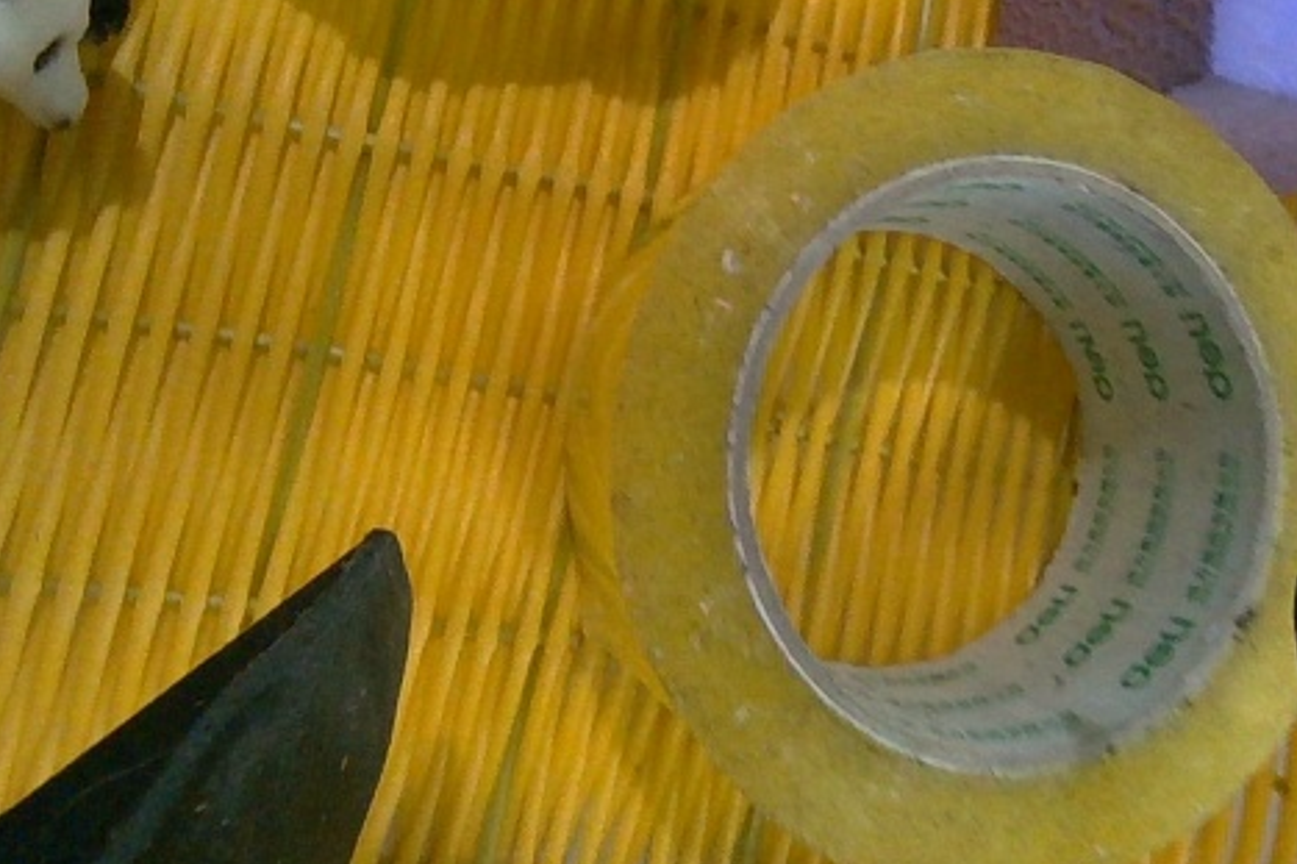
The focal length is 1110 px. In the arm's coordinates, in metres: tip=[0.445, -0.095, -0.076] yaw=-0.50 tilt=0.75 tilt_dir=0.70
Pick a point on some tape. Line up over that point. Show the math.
Tape: at (662, 498)
Where the gripper would land: (720, 567)
Offset right in the image ~ -0.008 m
Offset up in the image ~ 0.008 m
Image right, in the arm's axes = (cos(yaw), sin(yaw)) = (cos(-0.50), sin(-0.50)) = (0.878, -0.479)
Image up, in the arm's axes = (-sin(yaw), cos(yaw)) = (0.479, 0.878)
Move = offset right * image right + offset up * image up = -0.008 * (0.878, -0.479) + 0.008 * (0.479, 0.878) = (-0.003, 0.011) m
Goal = tip + move = (0.445, -0.095) + (-0.003, 0.011) = (0.442, -0.084) m
Length of the move = sqrt((-0.003)**2 + 0.011**2) = 0.011 m
Lined up already (within 0.02 m)? 0.011 < 0.02, so yes
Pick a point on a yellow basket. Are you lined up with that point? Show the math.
Yellow basket: at (190, 387)
Where the gripper would land: (720, 567)
Offset right in the image ~ -0.066 m
Offset up in the image ~ 0.024 m
Image right, in the arm's axes = (cos(yaw), sin(yaw)) = (cos(-0.50), sin(-0.50)) = (0.878, -0.479)
Image up, in the arm's axes = (-sin(yaw), cos(yaw)) = (0.479, 0.878)
Move = offset right * image right + offset up * image up = -0.066 * (0.878, -0.479) + 0.024 * (0.479, 0.878) = (-0.046, 0.053) m
Goal = tip + move = (0.445, -0.095) + (-0.046, 0.053) = (0.399, -0.042) m
Length of the move = sqrt((-0.046)**2 + 0.053**2) = 0.070 m
Lined up (within 0.02 m)? 0.070 >= 0.02, so no
